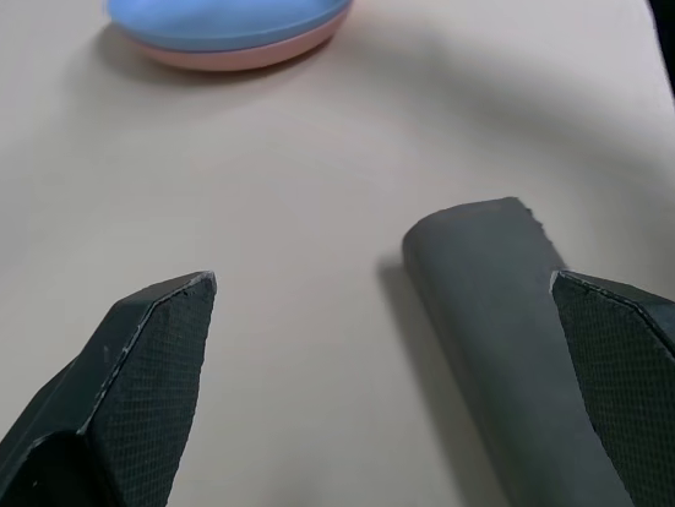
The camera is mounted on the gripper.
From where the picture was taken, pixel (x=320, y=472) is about 16.6 centimeters away.
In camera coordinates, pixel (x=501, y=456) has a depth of 15.8 centimeters.
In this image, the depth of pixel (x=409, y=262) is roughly 21.6 centimeters.
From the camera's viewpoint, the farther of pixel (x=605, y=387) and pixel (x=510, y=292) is pixel (x=510, y=292).
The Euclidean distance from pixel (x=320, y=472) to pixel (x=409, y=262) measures 9.4 centimeters.
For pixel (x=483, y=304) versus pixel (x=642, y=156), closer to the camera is pixel (x=483, y=304).
